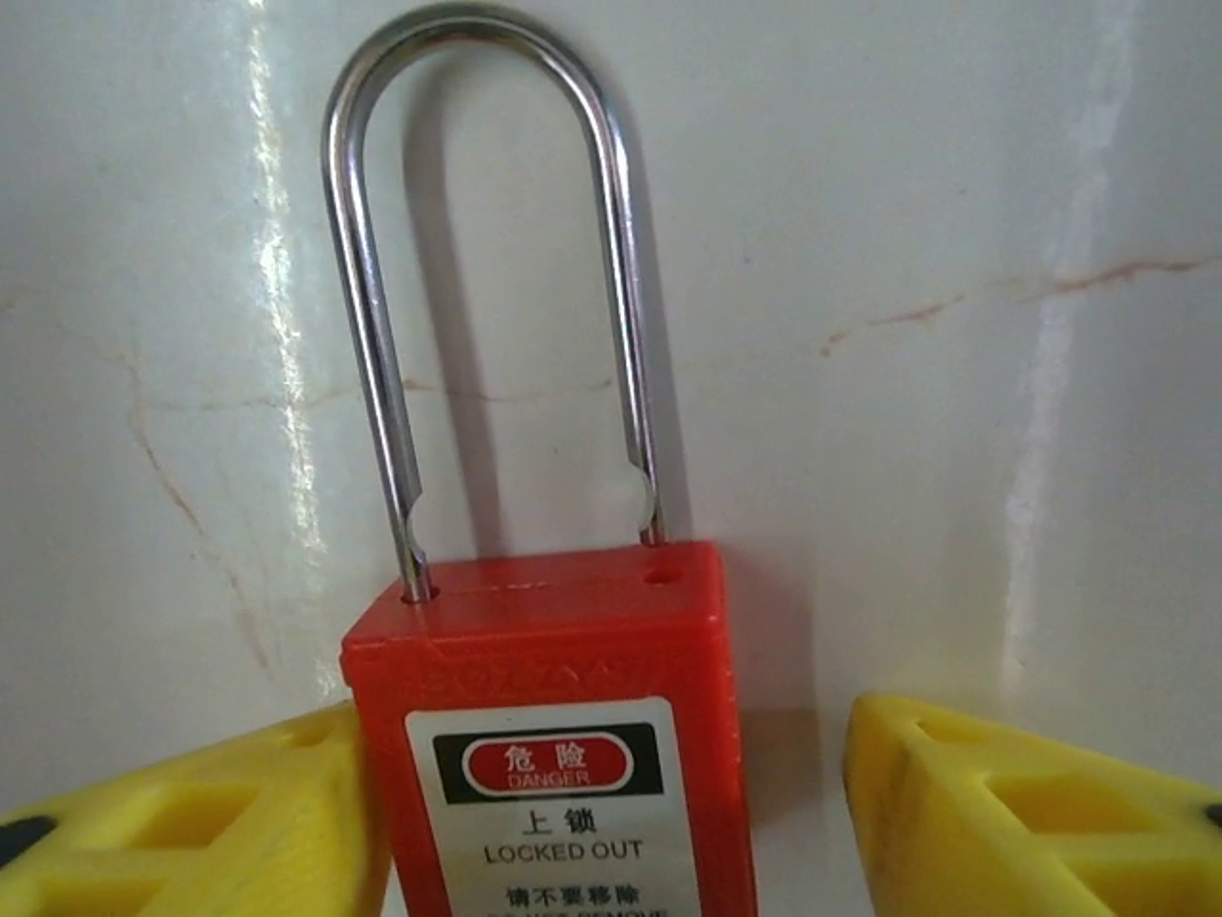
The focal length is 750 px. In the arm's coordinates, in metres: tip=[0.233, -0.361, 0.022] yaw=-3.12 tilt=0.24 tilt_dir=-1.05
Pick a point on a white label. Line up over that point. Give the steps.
White label: pixel (558, 807)
Spot straight below the gripper: (624, 737)
Error right in the image ≈ -0.005 m
Error up in the image ≈ 0.003 m
Image right, in the arm's axes = (cos(yaw), sin(yaw)) = (cos(-3.12), sin(-3.12)) = (-1.000, -0.022)
Image up, in the arm's axes = (-sin(yaw), cos(yaw)) = (0.022, -1.000)
Move = error right * image right + error up * image up = -0.005 * (-1.000, -0.022) + 0.003 * (0.022, -1.000) = (0.005, -0.003) m
Goal = tip + move = (0.233, -0.361) + (0.005, -0.003) = (0.238, -0.364) m
Length of the move = sqrt(0.005^2 + (-0.003)^2) = 0.006 m
Already lined up (within 0.02 m)? 0.006 < 0.02, so yes
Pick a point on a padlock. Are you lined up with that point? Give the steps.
Padlock: pixel (548, 707)
Spot straight below the gripper: (624, 737)
Error right in the image ≈ -0.005 m
Error up in the image ≈ 0.015 m
Image right, in the arm's axes = (cos(yaw), sin(yaw)) = (cos(-3.12), sin(-3.12)) = (-1.000, -0.022)
Image up, in the arm's axes = (-sin(yaw), cos(yaw)) = (0.022, -1.000)
Move = error right * image right + error up * image up = -0.005 * (-1.000, -0.022) + 0.015 * (0.022, -1.000) = (0.005, -0.015) m
Goal = tip + move = (0.233, -0.361) + (0.005, -0.015) = (0.238, -0.376) m
Length of the move = sqrt(0.005^2 + (-0.015)^2) = 0.016 m
Lined up (within 0.02 m)? 0.016 < 0.02, so yes
